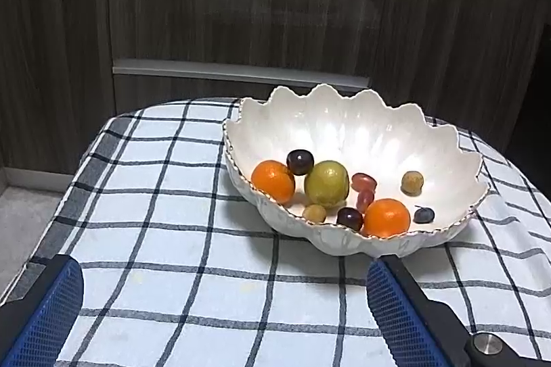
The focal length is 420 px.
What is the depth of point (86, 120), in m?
1.008
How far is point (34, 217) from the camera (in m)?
1.066
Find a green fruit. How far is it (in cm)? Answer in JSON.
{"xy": [329, 180], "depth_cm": 39.2}
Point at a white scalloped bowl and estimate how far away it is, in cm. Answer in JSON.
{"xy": [385, 141], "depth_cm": 50.2}
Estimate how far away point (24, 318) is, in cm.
7.9
